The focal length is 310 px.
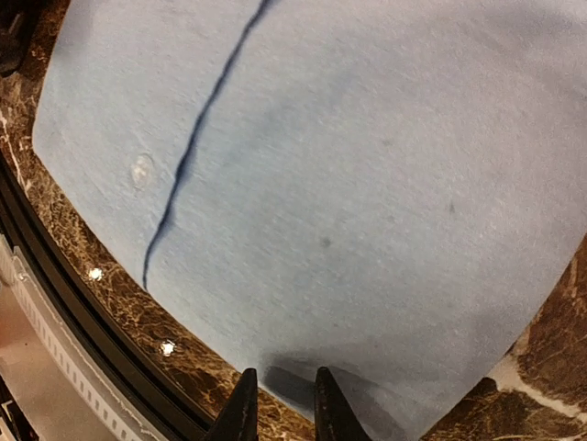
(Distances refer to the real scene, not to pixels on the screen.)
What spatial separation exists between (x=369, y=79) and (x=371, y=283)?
60mm

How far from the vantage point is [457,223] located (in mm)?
78

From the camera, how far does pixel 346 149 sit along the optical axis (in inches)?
3.51

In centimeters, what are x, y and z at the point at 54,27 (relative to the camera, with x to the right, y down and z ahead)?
(-18.7, -15.7, 17.3)

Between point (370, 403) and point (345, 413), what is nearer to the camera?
point (345, 413)

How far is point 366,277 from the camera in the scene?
90mm

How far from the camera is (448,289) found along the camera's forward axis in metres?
0.080

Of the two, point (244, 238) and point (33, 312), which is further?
point (33, 312)

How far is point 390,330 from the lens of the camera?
0.289 feet

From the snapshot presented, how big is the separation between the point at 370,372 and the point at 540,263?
0.207 feet

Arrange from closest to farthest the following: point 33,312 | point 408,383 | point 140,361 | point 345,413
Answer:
1. point 345,413
2. point 408,383
3. point 140,361
4. point 33,312

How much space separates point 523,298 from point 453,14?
0.085 metres

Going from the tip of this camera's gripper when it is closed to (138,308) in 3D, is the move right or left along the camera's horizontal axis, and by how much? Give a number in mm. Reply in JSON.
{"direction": "left", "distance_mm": 80}

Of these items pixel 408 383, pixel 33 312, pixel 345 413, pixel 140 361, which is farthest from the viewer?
pixel 33 312

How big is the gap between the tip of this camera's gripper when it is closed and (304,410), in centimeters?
2.1

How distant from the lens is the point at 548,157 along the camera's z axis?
6.4cm

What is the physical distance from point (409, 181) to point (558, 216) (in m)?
0.046

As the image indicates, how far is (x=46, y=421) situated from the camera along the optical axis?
0.292m

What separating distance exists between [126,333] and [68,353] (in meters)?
0.100

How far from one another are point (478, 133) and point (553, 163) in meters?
0.024

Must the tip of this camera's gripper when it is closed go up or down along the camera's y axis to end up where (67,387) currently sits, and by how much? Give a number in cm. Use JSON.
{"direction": "down", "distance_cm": 10.3}

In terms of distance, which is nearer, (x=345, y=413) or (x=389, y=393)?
(x=345, y=413)

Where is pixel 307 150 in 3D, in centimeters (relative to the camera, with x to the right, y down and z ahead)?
(0.7, -2.2, 9.4)

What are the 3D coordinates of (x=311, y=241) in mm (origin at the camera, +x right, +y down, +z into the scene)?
(8, 6, 97)

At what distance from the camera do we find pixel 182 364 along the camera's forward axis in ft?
0.476

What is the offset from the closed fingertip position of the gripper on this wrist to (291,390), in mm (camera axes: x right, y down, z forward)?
(2, 9, 10)

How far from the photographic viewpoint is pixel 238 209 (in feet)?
0.351
